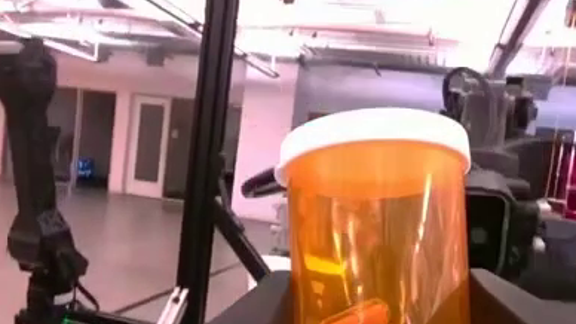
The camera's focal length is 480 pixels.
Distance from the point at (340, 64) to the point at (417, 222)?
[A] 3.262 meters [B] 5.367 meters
[B] 5.367 meters
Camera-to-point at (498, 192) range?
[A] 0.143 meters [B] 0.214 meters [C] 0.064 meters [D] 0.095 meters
[B] 0.214 meters
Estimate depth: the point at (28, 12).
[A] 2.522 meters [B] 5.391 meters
[B] 5.391 meters
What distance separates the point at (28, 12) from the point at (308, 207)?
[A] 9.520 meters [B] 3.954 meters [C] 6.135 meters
[C] 6.135 meters
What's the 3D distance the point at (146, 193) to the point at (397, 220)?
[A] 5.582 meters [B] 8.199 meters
[A] 5.582 meters
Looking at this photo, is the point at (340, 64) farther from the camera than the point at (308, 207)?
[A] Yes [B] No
[A] Yes
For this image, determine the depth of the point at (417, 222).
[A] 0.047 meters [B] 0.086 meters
[B] 0.086 meters
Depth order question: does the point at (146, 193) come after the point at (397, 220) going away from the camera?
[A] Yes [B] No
[A] Yes
